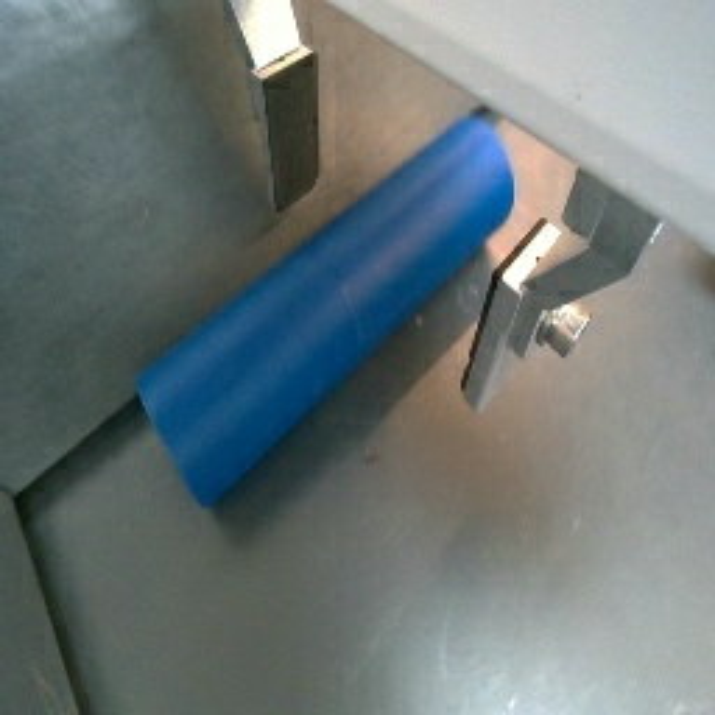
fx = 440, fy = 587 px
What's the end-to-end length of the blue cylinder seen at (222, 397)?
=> 5.8 inches
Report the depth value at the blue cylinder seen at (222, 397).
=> 5.2 inches
